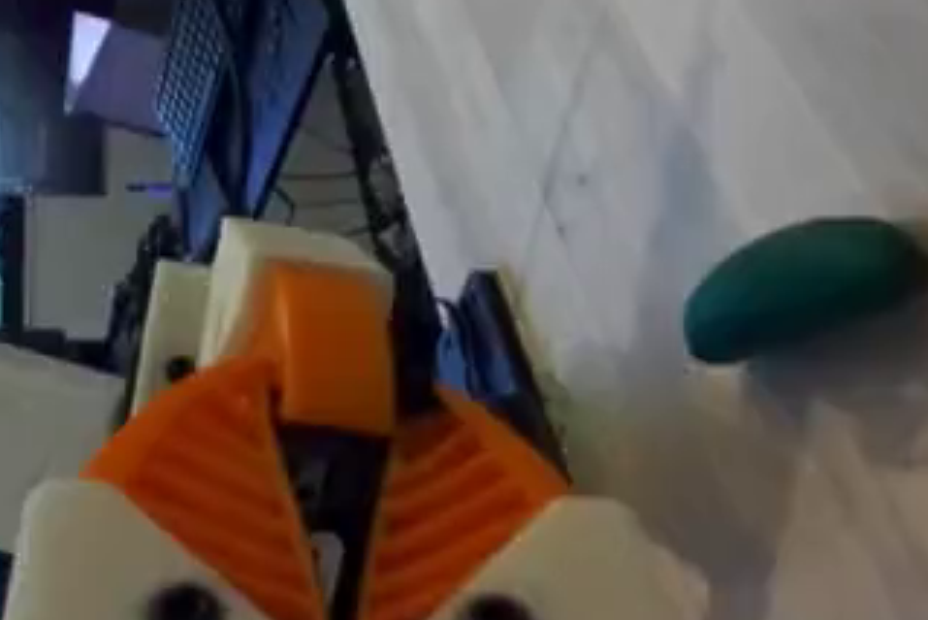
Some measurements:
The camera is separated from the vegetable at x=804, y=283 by 27.8 centimeters.
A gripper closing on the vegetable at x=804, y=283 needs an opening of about 3.0 centimeters.
